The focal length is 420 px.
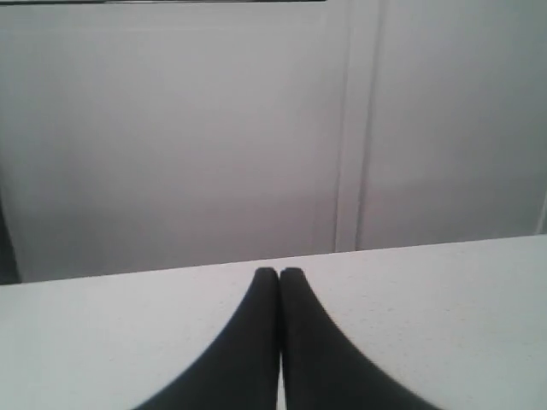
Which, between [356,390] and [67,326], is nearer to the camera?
[356,390]

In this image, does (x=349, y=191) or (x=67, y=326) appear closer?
(x=67, y=326)

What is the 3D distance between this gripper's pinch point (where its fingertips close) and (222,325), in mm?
439

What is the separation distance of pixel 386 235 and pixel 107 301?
2.642ft

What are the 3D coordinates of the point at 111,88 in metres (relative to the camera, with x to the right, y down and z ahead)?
(-0.346, -0.210, 0.912)

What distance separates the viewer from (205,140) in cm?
99.3

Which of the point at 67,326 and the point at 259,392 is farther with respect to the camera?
the point at 67,326

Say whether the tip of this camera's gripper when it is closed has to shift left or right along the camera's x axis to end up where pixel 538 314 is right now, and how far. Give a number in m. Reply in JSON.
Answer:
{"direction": "right", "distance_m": 0.328}

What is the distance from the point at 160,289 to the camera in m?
0.611

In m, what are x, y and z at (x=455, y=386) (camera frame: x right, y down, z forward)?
(0.185, 0.204, 0.432)

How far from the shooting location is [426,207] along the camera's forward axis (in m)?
1.161

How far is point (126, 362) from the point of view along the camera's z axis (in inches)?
18.92

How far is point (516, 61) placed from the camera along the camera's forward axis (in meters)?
1.027

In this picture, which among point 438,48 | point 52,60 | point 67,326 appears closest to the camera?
point 67,326

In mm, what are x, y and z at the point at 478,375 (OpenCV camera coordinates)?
(214, 197, 443)

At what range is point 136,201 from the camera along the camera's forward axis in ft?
3.308

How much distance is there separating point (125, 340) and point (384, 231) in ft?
2.705

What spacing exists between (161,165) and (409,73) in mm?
626

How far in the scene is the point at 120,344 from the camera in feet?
1.663

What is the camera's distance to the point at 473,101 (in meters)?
1.055

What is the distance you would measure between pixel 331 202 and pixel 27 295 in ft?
2.382

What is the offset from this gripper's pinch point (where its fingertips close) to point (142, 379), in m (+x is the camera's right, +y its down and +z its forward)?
(-0.142, 0.177, 0.338)

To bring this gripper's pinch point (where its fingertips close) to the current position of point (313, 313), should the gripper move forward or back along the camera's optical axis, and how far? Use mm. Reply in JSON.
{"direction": "back", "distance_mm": 30}

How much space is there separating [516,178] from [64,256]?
1.192 metres

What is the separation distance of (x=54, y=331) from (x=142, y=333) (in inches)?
4.48

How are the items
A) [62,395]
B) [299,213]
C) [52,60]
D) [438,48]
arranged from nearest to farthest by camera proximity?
[62,395]
[52,60]
[438,48]
[299,213]

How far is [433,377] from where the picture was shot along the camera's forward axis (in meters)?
0.443
